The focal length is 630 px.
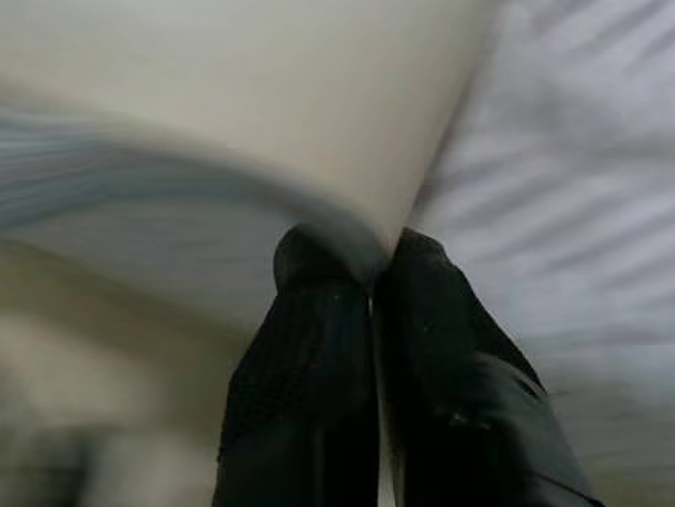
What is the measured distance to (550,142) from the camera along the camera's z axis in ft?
0.566

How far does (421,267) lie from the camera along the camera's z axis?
7.9cm

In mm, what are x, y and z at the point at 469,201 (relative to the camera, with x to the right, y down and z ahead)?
(36, -15, 173)

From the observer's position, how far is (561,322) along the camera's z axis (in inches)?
6.73

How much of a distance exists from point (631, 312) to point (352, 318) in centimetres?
12.3

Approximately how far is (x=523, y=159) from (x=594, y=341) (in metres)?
0.053

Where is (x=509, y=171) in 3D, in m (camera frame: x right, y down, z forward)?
(0.048, -0.023, 0.173)

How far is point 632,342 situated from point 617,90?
0.229 ft

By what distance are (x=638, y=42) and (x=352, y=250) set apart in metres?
0.138

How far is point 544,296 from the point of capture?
0.562 feet

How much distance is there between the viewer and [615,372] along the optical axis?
170mm

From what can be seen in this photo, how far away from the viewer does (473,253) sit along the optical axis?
0.173 metres

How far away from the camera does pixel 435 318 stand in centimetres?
7.1

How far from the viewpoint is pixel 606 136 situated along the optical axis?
171 mm

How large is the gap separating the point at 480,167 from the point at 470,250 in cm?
2.3

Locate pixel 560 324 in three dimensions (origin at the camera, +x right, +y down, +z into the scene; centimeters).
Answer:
(6.0, 1.9, 17.1)

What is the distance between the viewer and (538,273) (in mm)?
171

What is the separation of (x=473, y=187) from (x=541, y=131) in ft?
0.081
